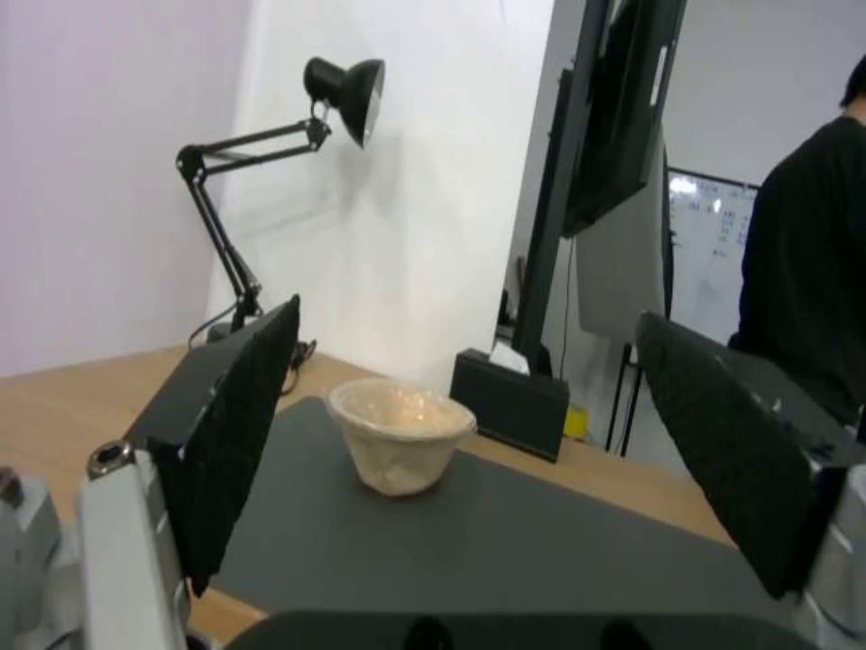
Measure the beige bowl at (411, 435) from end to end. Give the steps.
Real span ≈ 14.1 cm
Edge pixels: (386, 379), (433, 483)
Span in the image = √((433 − 386)² + (483 − 379)²) = 114 px
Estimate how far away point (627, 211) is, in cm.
182.5
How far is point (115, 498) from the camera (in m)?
0.069
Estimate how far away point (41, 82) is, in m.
0.679
